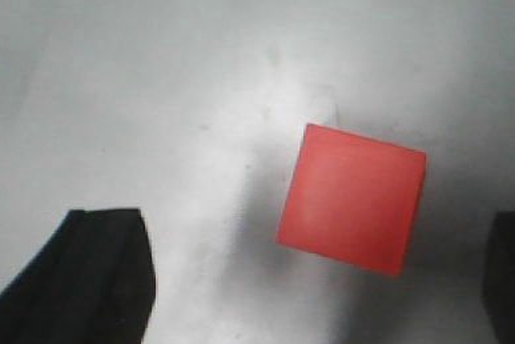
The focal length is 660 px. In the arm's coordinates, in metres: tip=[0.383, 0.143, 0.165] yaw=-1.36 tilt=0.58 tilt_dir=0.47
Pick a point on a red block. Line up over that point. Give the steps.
Red block: at (350, 210)
Spot straight below the gripper: (339, 235)
Error right in the picture ≈ 0.002 m
Error up in the picture ≈ 0.007 m
Picture right, in the arm's axes = (cos(yaw), sin(yaw)) = (cos(-1.36), sin(-1.36)) = (0.209, -0.978)
Picture up, in the arm's axes = (-sin(yaw), cos(yaw)) = (0.978, 0.209)
Move = error right × picture right + error up × picture up = 0.002 × (0.209, -0.978) + 0.007 × (0.978, 0.209) = (0.007, 0.000) m
Target = tip + move = (0.383, 0.143) + (0.007, 0.000) = (0.390, 0.143) m
Distance to move = √(0.007² + 0.000²) = 0.007 m
Lined up before moving (within 0.02 m)? 0.007 < 0.02, so yes
